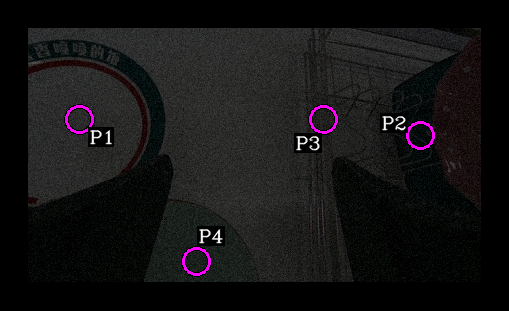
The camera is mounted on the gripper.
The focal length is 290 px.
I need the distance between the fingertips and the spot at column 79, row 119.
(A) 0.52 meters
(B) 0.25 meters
(B) 0.25 meters
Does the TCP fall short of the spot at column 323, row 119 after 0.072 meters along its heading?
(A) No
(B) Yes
(B) Yes
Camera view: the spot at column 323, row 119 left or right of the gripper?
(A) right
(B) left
(A) right
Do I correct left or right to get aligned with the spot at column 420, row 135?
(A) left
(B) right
(B) right
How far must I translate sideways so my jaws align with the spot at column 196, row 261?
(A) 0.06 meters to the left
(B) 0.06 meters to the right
(A) 0.06 meters to the left
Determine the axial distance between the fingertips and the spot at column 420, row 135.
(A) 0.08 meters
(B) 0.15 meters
(B) 0.15 meters
